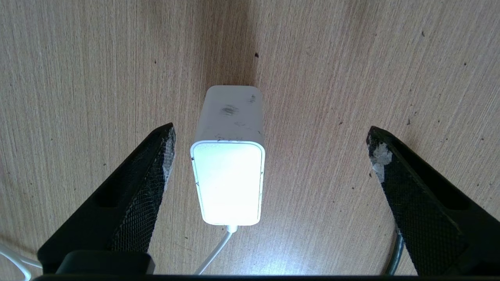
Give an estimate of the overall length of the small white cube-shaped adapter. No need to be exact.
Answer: 0.06 meters
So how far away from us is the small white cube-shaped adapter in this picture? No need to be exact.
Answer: 0.09 meters
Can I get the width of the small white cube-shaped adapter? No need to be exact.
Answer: 0.03 meters
